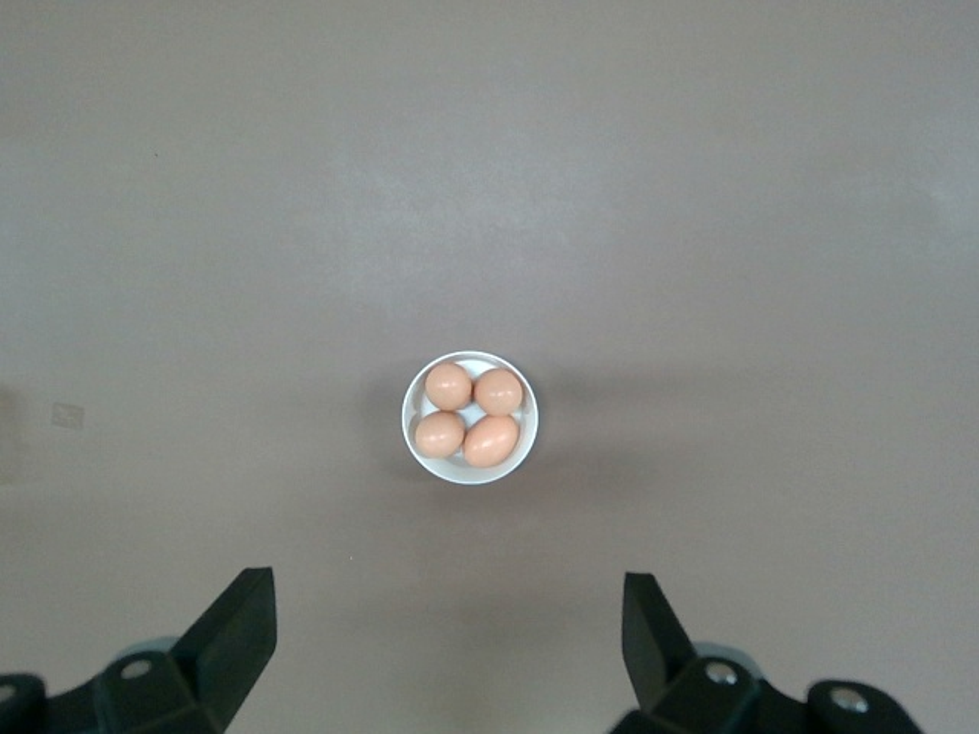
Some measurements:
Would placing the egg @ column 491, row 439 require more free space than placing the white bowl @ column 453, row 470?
no
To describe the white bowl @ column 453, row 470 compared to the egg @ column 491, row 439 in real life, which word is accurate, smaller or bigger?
bigger
